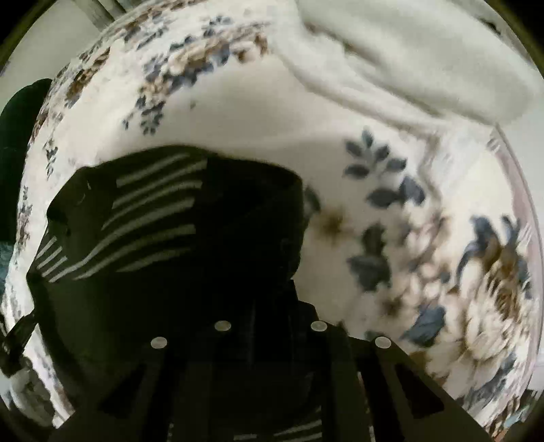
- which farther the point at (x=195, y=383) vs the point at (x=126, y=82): the point at (x=126, y=82)
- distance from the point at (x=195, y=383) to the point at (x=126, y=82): 34 centimeters
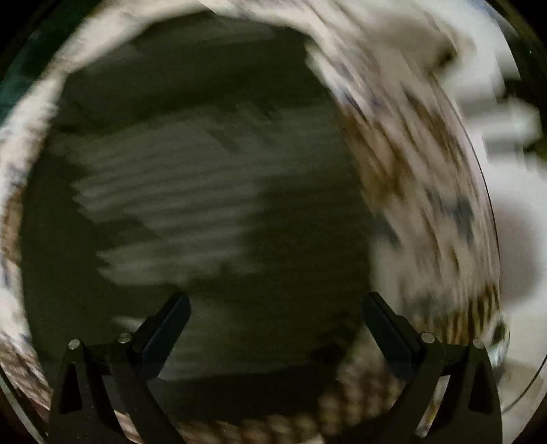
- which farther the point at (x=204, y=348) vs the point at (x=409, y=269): the point at (x=409, y=269)
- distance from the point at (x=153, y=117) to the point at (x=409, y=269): 32 centimeters
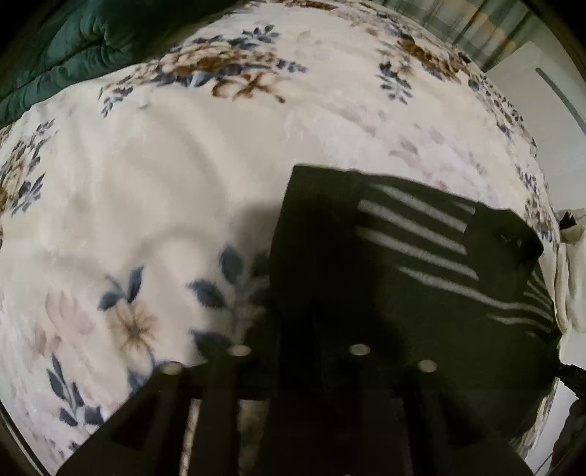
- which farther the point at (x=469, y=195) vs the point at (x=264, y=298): the point at (x=469, y=195)
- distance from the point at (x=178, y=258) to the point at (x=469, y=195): 26 centimeters
